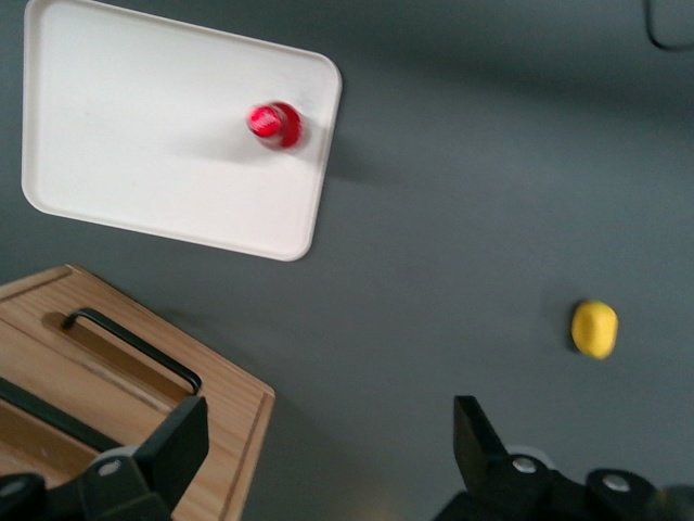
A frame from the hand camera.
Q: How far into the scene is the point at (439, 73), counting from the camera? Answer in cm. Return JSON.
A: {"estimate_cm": 52.7}
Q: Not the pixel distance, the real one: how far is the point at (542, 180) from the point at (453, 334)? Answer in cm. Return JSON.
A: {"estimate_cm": 24.8}
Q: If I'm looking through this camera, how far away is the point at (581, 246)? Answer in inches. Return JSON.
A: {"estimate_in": 23.1}
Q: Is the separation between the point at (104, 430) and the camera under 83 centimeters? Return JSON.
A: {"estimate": true}
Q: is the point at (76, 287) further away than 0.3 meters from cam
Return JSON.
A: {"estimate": true}
